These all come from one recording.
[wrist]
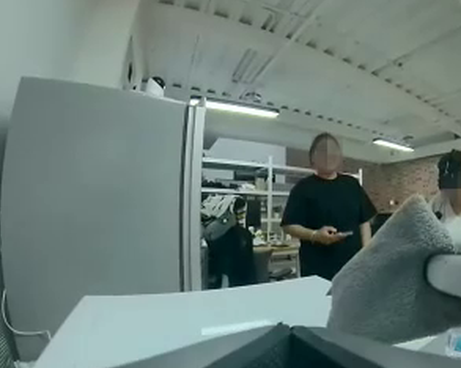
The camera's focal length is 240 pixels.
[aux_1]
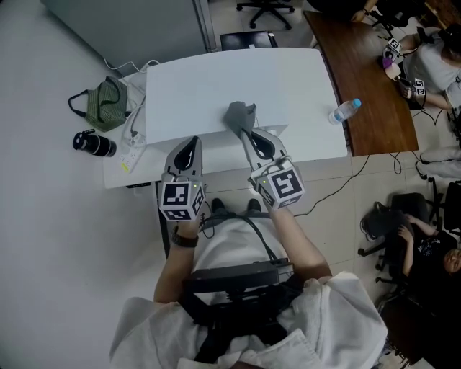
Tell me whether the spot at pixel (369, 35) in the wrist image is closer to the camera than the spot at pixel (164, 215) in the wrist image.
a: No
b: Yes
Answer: a: No
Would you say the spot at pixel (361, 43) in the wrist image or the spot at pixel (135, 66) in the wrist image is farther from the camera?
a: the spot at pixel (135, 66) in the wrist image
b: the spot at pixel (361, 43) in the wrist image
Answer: b: the spot at pixel (361, 43) in the wrist image
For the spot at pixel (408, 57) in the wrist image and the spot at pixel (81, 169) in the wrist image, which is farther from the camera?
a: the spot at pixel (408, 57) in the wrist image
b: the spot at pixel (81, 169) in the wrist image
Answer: a: the spot at pixel (408, 57) in the wrist image
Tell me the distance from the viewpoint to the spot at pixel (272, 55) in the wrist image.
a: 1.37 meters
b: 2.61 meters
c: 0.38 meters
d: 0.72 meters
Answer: b: 2.61 meters
